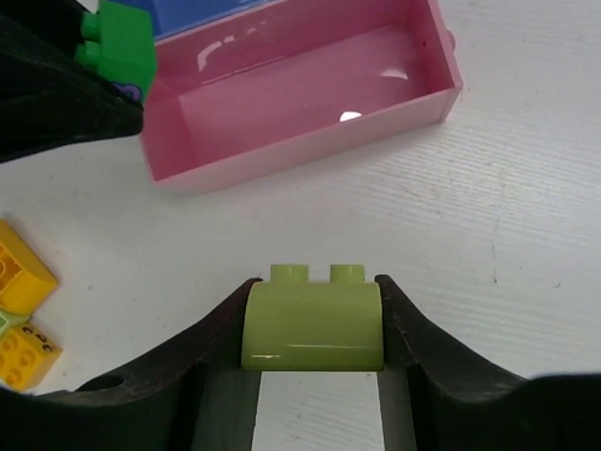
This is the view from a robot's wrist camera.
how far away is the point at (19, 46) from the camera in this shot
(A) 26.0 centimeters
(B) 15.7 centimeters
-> (B) 15.7 centimeters
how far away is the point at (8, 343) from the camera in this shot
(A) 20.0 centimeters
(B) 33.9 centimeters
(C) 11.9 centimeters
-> (B) 33.9 centimeters
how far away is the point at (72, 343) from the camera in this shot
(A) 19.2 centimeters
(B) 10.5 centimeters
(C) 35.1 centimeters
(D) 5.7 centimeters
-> (C) 35.1 centimeters
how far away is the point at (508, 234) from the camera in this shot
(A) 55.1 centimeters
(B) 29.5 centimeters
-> (B) 29.5 centimeters
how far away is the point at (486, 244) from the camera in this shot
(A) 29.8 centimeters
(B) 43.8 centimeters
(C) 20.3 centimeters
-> (A) 29.8 centimeters
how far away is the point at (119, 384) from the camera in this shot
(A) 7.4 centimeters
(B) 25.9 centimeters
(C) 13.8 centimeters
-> (A) 7.4 centimeters
